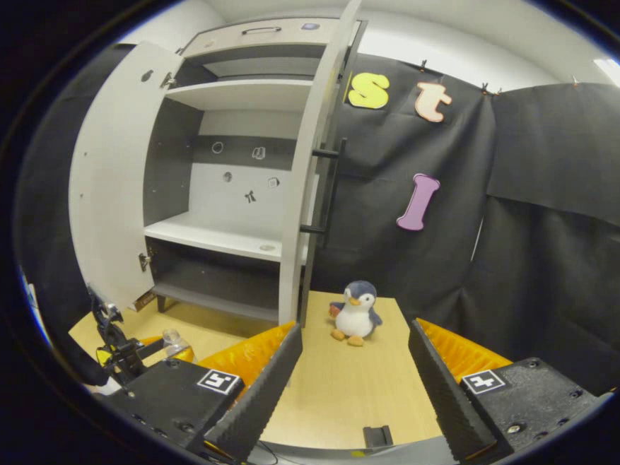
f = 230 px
Report the depth value at the table @ x=336, y=393.
A) 11 inches
B) 6 inches
C) 33 inches
D) 19 inches
-> D
Depth to the point at x=189, y=252, please.
A) 20 inches
B) 64 inches
C) 117 inches
D) 35 inches
-> D
Which is farther from the spot the photo was taken from, the plush penguin @ x=354, y=315 or the point at x=347, y=184?
A) the point at x=347, y=184
B) the plush penguin @ x=354, y=315
-> A
